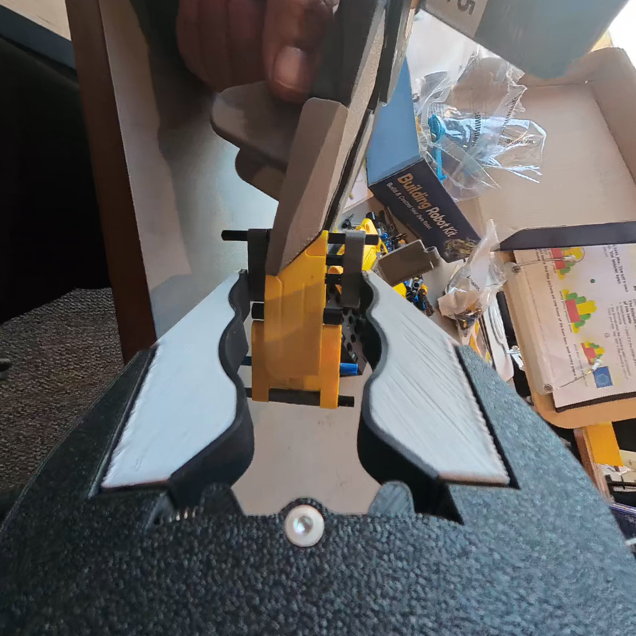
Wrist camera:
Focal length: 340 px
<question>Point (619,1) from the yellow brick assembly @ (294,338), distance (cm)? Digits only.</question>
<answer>17.6</answer>
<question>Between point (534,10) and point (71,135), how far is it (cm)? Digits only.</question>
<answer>28.1</answer>
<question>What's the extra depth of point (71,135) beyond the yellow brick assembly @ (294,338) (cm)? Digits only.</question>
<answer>9.5</answer>
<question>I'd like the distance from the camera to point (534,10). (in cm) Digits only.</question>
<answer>14.2</answer>
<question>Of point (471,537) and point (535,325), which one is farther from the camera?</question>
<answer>point (535,325)</answer>
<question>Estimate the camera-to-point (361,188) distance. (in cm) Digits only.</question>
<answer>32.2</answer>
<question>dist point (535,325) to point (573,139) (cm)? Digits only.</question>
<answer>29.4</answer>
